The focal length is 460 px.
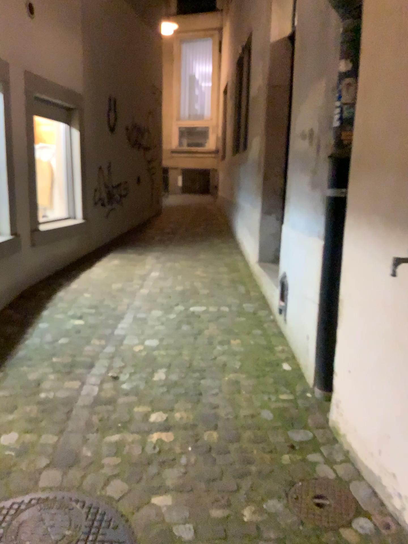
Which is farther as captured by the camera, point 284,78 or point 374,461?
point 284,78

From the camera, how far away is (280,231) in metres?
4.16

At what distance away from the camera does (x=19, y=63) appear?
3.48 metres

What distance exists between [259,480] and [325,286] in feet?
3.34

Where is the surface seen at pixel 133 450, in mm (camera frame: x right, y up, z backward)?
(-298, -792, -1966)

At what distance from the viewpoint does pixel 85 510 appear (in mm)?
1660

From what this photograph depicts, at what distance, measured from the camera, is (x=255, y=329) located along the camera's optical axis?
3.23 metres

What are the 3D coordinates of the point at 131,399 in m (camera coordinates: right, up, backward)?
(-0.37, -0.68, -2.34)

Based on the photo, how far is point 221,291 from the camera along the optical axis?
4.00 metres

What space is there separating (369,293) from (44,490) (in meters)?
1.46

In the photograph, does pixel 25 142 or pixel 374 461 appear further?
pixel 25 142

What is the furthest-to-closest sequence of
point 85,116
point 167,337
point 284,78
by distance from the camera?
point 85,116
point 284,78
point 167,337

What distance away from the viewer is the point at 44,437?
2.03 metres

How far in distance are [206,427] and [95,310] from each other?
1.65 metres

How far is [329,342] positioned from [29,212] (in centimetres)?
267

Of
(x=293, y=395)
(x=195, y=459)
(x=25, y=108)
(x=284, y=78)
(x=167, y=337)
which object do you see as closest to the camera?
(x=195, y=459)

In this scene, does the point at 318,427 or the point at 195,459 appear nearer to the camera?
the point at 195,459

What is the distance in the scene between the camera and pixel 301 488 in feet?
5.83

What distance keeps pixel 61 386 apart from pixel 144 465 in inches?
30.5

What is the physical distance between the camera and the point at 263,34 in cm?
484

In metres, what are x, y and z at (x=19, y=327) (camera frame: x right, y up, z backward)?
(-1.27, -0.42, -3.15)

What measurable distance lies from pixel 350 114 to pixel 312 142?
0.53 metres

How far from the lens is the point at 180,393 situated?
7.90 feet
